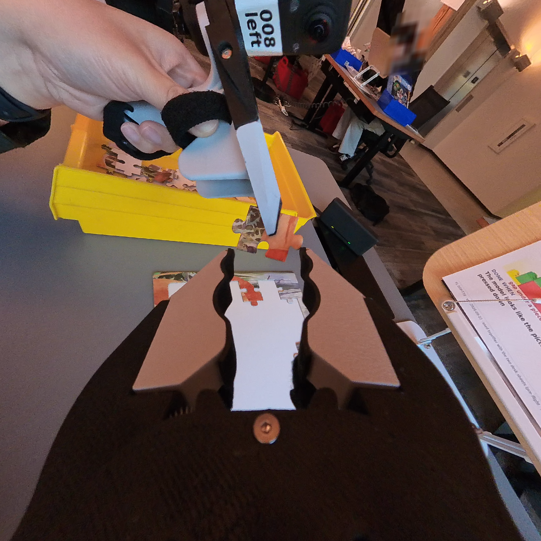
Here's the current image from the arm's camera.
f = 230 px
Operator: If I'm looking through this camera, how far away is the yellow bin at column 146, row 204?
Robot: Approx. 24.3 centimeters.
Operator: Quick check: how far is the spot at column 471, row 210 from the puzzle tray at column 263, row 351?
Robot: Approx. 620.0 centimeters.
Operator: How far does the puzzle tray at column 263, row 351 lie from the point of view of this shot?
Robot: Approx. 28.9 centimeters.
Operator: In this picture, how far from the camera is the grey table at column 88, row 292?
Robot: Approx. 23.6 centimeters.
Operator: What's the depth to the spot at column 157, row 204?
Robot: Approx. 24.5 centimeters.
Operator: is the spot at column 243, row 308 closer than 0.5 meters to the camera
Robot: Yes.
